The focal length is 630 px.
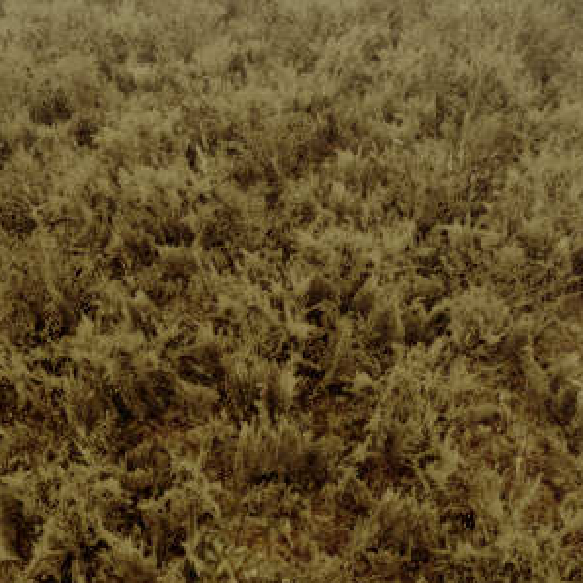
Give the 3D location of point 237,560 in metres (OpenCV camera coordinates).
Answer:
(-0.26, 1.16, 2.86)

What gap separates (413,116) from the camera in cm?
478

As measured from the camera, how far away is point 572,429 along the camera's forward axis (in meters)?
3.27

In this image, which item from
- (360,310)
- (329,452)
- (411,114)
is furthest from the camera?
(411,114)

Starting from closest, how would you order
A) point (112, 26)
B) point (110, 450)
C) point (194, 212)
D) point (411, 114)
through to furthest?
point (110, 450) → point (194, 212) → point (411, 114) → point (112, 26)

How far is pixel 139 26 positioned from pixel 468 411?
4.28 m

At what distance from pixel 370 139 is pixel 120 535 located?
2888mm

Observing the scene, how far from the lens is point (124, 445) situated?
316cm

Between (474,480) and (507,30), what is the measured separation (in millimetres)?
3860

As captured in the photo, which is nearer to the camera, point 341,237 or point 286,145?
point 341,237

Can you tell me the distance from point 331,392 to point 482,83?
2.72 metres

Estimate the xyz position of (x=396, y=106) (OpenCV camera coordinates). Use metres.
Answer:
(0.74, -1.41, 4.83)

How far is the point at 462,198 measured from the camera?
436 centimetres

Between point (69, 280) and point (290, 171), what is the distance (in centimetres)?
197

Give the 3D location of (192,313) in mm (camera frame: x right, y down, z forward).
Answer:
(-613, 125, 3728)

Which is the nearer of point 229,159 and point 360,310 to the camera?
point 360,310

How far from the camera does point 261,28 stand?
218 inches

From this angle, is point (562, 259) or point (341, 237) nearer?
point (341, 237)

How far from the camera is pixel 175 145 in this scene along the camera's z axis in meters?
4.36

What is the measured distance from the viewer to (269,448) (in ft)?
9.69

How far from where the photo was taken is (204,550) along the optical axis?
9.42 ft

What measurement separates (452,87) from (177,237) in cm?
285

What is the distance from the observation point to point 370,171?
4.39m
